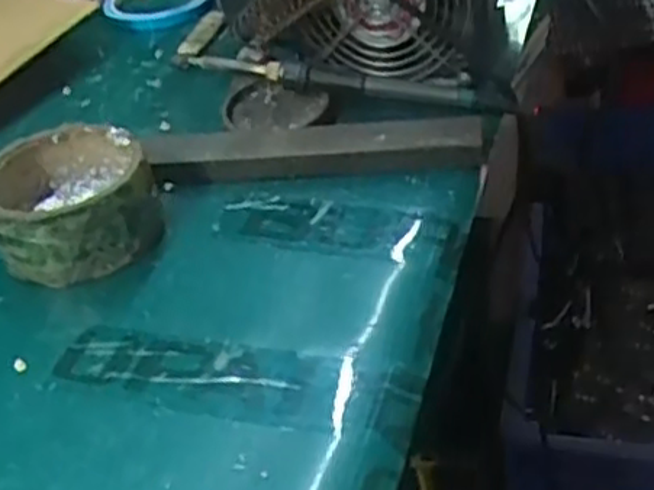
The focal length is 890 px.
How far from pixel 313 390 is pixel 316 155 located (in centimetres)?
16.1

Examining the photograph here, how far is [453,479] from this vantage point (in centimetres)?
98.8

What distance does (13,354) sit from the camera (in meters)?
0.42

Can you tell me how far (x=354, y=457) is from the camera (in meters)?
0.36

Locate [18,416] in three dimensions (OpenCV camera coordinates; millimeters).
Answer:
(-135, 75, 393)

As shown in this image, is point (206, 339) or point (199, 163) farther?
point (199, 163)

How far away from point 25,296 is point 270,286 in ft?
0.42

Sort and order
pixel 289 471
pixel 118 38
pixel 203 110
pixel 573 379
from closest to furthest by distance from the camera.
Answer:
pixel 289 471, pixel 203 110, pixel 118 38, pixel 573 379

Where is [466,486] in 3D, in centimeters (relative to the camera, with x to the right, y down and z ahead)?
(15.6, 27.1, 99.1)

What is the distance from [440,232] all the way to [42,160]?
0.22 m

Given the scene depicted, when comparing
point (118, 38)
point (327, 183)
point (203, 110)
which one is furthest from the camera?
point (118, 38)

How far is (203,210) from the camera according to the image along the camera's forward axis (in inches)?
19.55

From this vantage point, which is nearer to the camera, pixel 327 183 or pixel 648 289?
pixel 327 183

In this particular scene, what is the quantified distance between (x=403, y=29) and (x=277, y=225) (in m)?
0.15

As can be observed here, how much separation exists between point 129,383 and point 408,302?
0.14 meters

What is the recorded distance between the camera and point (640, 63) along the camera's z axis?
3.316 feet

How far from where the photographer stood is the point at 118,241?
458 millimetres

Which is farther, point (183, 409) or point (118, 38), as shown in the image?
point (118, 38)

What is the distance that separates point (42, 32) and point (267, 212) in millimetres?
218

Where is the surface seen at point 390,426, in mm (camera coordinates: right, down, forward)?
(27, 76, 371)

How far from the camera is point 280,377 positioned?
0.40 meters

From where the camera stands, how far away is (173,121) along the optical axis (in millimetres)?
570

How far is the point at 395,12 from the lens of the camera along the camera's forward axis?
0.54 m
